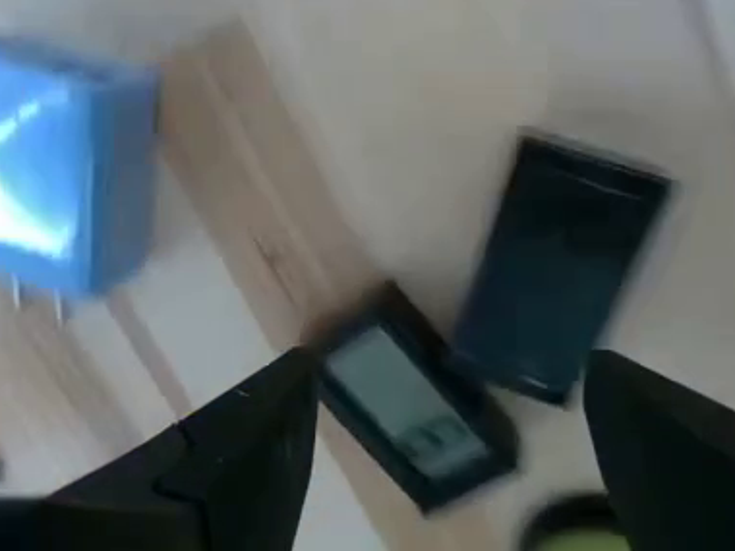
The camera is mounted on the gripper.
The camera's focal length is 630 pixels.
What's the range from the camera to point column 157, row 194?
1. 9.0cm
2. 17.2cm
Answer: 2. 17.2cm
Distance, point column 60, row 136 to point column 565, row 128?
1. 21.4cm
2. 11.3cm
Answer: 2. 11.3cm
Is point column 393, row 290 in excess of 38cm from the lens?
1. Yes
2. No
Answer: 2. No
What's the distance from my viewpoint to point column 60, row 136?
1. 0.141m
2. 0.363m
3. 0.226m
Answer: 1. 0.141m
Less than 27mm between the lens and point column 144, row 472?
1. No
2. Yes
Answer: 1. No
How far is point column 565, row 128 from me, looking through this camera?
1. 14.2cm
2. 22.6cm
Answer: 1. 14.2cm
